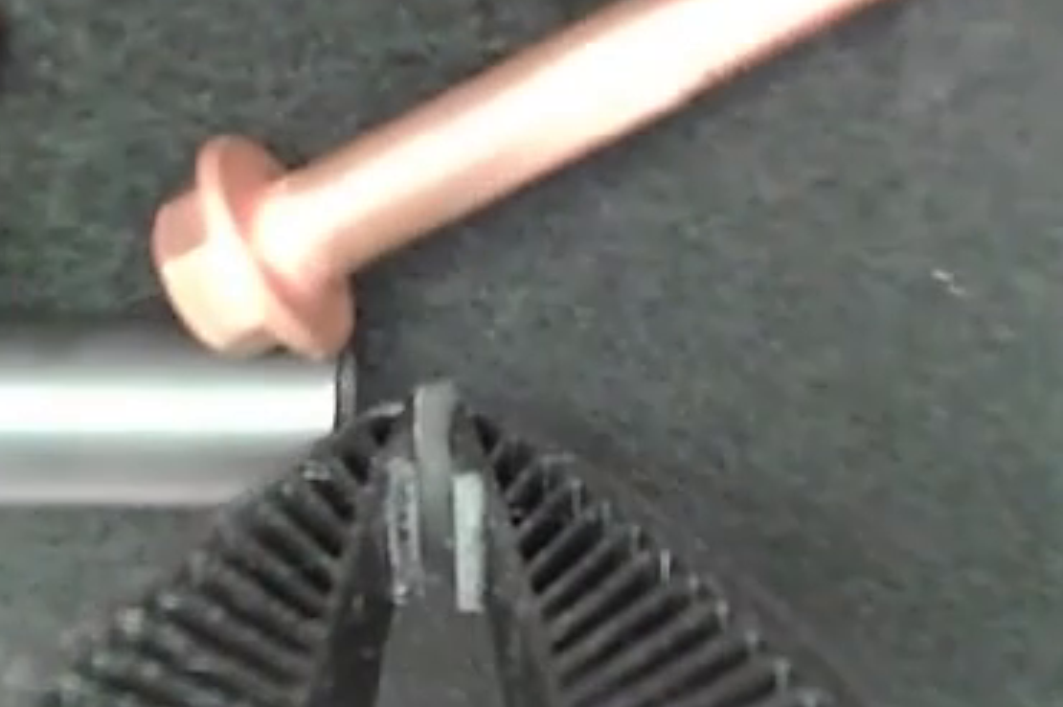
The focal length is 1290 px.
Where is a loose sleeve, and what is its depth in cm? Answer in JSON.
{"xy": [142, 423], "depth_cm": 12.1}
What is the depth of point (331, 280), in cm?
11.6
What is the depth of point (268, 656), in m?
0.094
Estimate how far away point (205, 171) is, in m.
0.111
